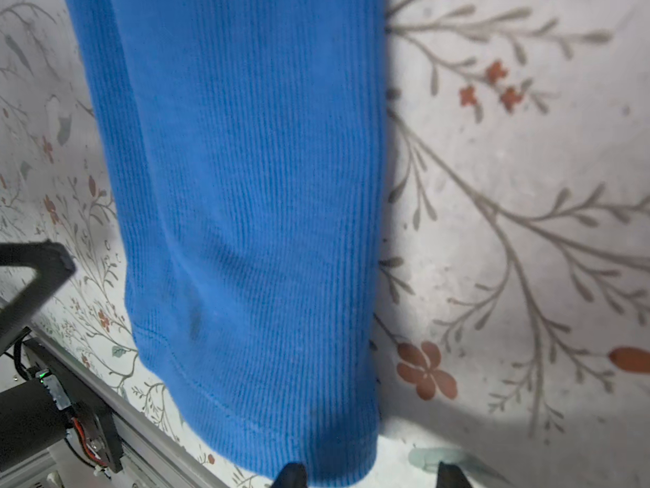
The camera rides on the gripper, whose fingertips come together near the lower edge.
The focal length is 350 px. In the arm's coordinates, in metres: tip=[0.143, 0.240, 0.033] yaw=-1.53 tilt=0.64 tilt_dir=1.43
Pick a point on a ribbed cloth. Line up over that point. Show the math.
Ribbed cloth: at (236, 72)
Spot straight below the gripper: (407, 435)
Gap right in the image ≈ -0.047 m
Gap up in the image ≈ 0.097 m
Image right, in the arm's axes = (cos(yaw), sin(yaw)) = (cos(-1.53), sin(-1.53)) = (0.041, -0.999)
Image up, in the arm's axes = (-sin(yaw), cos(yaw)) = (0.999, 0.041)
Move = gap right · image right + gap up · image up = -0.047 · (0.041, -0.999) + 0.097 · (0.999, 0.041) = (0.095, 0.051) m
New position = tip + move = (0.143, 0.240) + (0.095, 0.051) = (0.238, 0.291) m
Length of the move = √(0.095² + 0.051²) = 0.108 m
Lined up before the move (within 0.02 m)? 0.108 ≥ 0.02, so no
